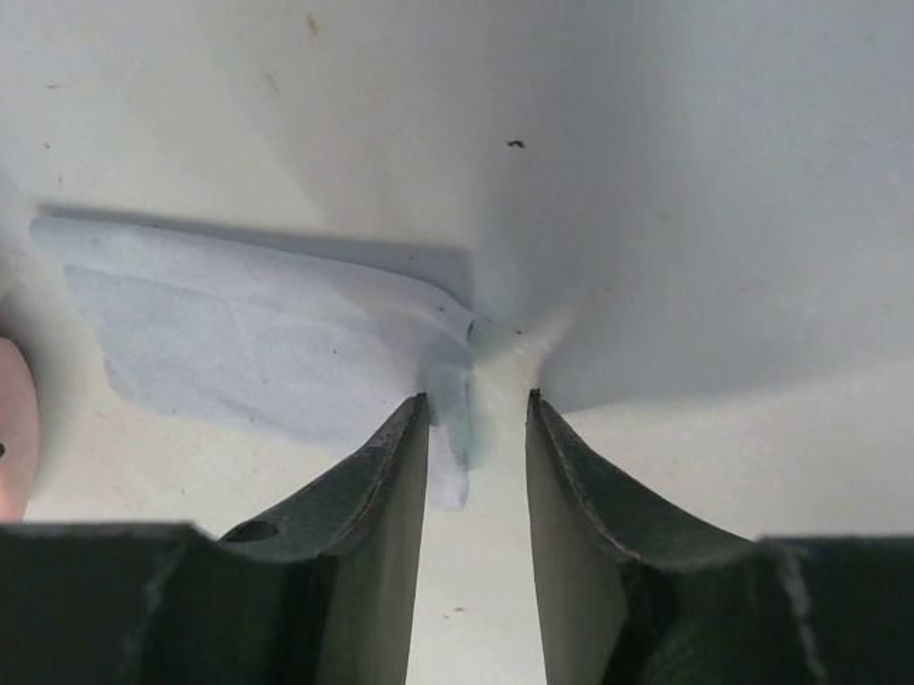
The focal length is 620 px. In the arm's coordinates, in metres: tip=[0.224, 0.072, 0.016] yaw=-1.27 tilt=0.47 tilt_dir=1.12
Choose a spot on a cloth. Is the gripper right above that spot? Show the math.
Cloth: pixel (260, 338)
Spot straight below the gripper: (488, 391)
Offset right in the picture ≈ -0.067 m
Offset up in the picture ≈ 0.002 m
Picture right, in the arm's axes = (cos(yaw), sin(yaw)) = (cos(-1.27), sin(-1.27)) = (0.296, -0.955)
Picture up, in the arm's axes = (-sin(yaw), cos(yaw)) = (0.955, 0.296)
Move = offset right × picture right + offset up × picture up = -0.067 × (0.296, -0.955) + 0.002 × (0.955, 0.296) = (-0.018, 0.065) m
New position = tip + move = (0.224, 0.072) + (-0.018, 0.065) = (0.206, 0.137) m
Distance to move = √((-0.018)² + 0.065²) = 0.067 m
Lined up (within 0.02 m)? 0.067 ≥ 0.02, so no
